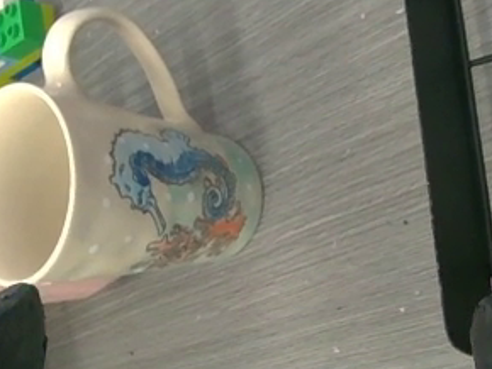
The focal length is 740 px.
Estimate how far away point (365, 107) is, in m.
0.379
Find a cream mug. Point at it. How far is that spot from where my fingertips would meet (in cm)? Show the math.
Where the fingertips would meet: at (256, 309), depth ≈ 14.9 cm
Cream mug: at (107, 193), depth ≈ 31.8 cm
Forward = object depth - fingertip depth = 31.8 - 14.9 = 16.9 cm
Right of the fingertips ≈ -6.8 cm
Down from the fingertips ≈ -3.0 cm
Straight-line distance = √(forward² + right² + down²) = √(16.9² + (-6.8)² + (-3.0)²) = 18.5 cm
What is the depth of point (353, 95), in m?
0.383
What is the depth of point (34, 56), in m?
0.532
